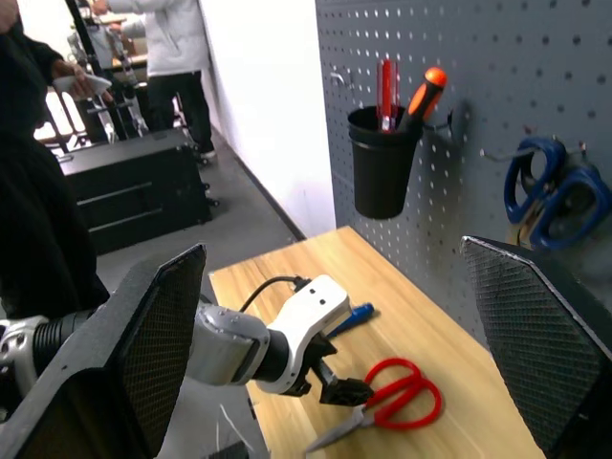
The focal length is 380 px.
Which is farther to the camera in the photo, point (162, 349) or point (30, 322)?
point (30, 322)

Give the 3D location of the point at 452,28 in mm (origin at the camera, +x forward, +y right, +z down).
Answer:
(370, 151, -200)

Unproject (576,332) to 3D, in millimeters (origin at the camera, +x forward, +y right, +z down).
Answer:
(63, 47, 18)

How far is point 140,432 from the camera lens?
0.216 feet

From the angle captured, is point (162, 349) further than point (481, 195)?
No

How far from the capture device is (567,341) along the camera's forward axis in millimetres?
65

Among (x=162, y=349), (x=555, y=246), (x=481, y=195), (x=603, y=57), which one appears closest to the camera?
(x=162, y=349)

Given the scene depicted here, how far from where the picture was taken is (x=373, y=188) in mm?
445

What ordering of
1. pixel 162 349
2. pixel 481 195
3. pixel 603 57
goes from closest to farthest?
pixel 162 349 → pixel 603 57 → pixel 481 195

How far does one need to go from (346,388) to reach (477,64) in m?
0.346

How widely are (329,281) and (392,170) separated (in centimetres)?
14.2

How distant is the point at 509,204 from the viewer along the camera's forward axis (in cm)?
33.0

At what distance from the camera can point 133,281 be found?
0.242ft

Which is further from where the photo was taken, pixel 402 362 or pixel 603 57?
pixel 402 362

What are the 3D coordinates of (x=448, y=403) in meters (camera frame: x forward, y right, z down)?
(0.417, 0.166, 0.195)

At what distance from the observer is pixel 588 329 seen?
61 millimetres

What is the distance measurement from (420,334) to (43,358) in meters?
0.423

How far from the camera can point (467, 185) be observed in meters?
0.424

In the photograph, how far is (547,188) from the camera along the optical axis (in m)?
0.299

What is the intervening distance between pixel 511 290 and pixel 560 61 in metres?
0.294

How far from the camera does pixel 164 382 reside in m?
0.074

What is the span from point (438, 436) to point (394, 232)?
33.6cm

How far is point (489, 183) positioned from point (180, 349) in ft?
1.276
